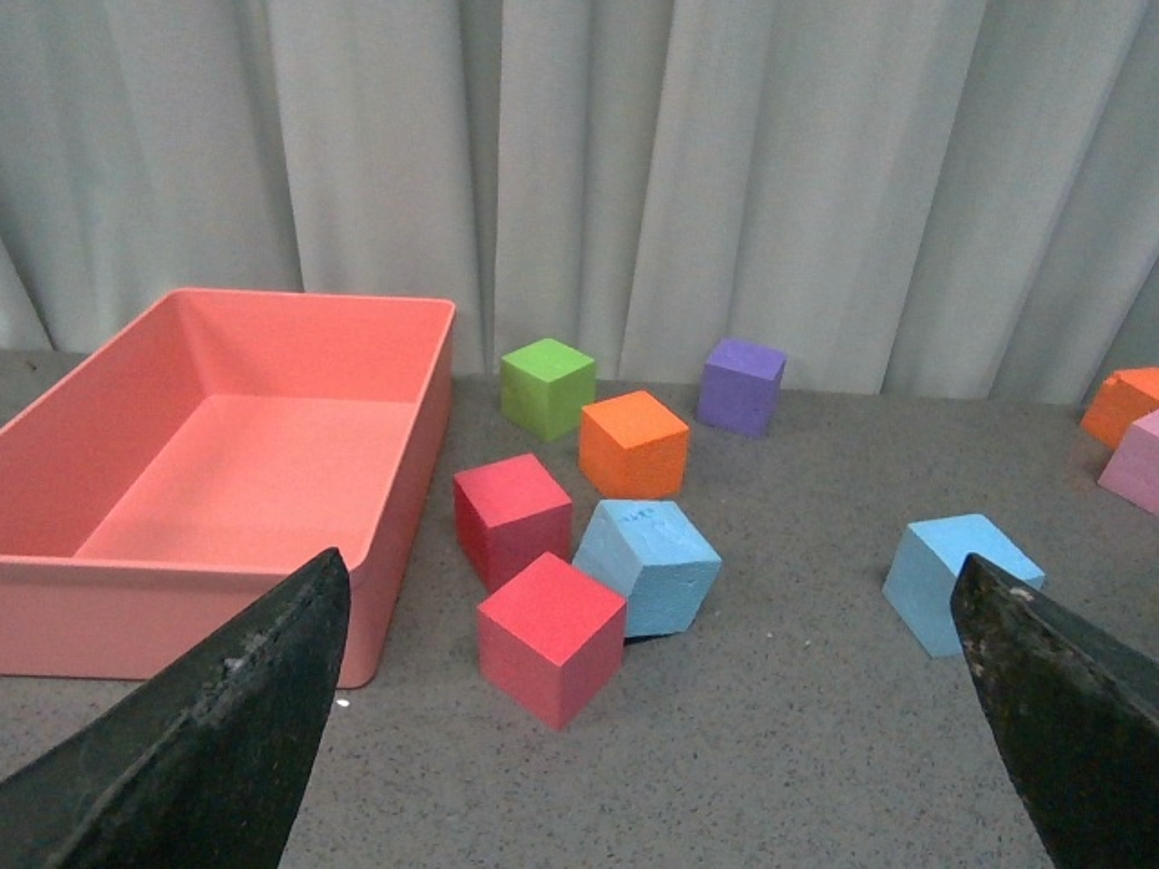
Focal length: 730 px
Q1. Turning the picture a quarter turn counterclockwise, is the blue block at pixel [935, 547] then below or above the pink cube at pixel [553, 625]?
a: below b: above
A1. b

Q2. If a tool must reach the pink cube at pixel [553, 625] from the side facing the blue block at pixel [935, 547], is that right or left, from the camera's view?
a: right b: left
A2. a

